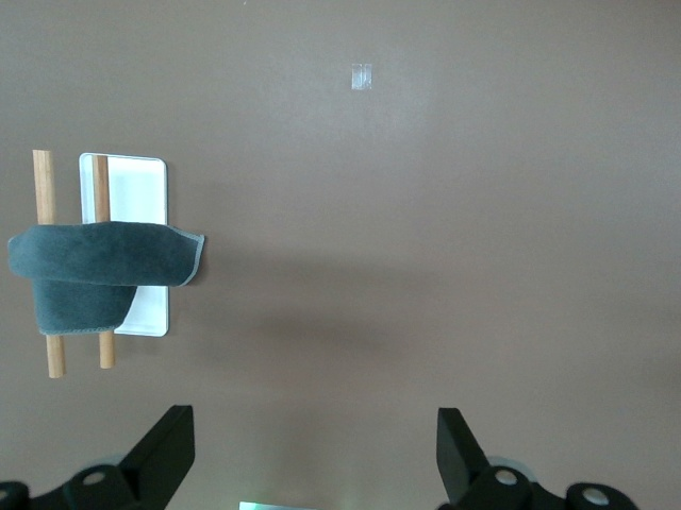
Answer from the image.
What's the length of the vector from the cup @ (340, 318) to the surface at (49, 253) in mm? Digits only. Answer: no cup in this image
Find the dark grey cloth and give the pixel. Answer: (101, 276)
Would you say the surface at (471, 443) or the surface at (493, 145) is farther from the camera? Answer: surface at (493, 145)
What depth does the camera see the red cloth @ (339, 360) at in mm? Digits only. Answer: not in the image
